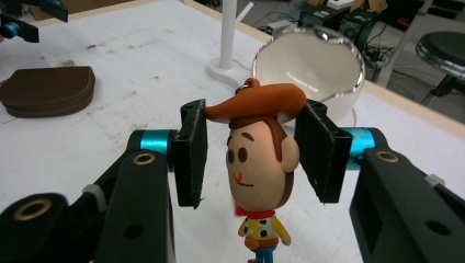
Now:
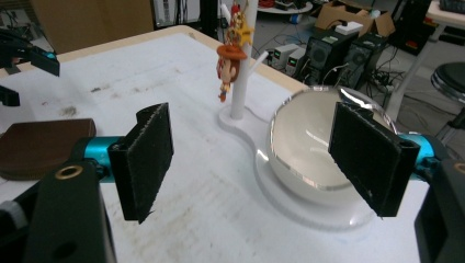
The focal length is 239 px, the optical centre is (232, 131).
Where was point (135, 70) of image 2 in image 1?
[128, 30]
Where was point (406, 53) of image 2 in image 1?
[396, 29]
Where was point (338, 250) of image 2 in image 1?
hidden
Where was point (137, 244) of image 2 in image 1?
hidden
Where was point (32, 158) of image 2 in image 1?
[38, 96]
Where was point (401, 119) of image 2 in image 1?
hidden
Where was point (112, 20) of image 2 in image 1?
out of view
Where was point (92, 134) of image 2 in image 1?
[92, 81]
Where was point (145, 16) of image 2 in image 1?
out of view
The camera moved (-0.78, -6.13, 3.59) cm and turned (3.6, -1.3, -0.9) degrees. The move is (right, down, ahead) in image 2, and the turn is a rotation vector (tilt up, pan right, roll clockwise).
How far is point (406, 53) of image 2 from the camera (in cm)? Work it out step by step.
Match in image 1: (396, 29)
Lens distortion: small
With the camera's turn undone = (396, 29) rotated by (-3.6, 1.3, 0.9) degrees = (401, 47)
Parallax in y = 47 - 53 = -6 px, too small to triangulate
Depth ≈ 237.3 cm
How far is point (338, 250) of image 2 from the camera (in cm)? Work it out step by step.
Match in image 1: hidden, so can't triangulate
Depth ≈ 25.0 cm
